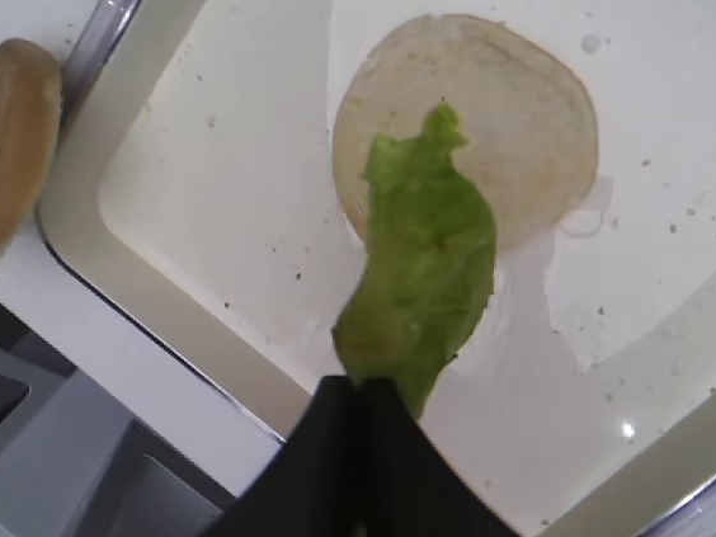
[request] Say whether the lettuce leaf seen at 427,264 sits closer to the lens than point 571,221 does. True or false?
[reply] true
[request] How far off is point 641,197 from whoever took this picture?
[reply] 0.215m
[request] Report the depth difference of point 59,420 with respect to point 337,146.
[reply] 0.252m
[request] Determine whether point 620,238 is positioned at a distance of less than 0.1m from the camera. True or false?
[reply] false
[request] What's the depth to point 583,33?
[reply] 0.204m
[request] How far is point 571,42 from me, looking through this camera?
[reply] 0.206m
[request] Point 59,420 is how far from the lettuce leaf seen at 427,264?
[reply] 0.436m
